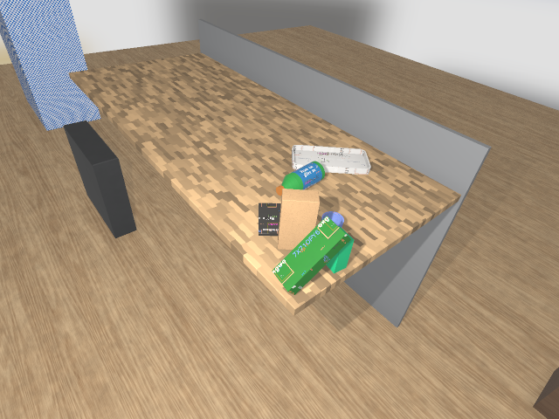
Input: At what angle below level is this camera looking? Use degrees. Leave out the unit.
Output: 40
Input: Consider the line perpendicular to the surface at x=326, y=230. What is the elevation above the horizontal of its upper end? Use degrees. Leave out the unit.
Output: 51
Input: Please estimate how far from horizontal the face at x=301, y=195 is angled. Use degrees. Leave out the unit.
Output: 0
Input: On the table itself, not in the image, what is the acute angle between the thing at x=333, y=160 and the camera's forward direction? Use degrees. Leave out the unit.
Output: 87
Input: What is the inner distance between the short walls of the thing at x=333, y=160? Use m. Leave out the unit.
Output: 0.272
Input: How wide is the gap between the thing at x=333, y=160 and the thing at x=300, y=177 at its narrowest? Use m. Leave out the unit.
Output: 0.025
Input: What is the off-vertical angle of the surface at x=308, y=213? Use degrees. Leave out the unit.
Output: 0
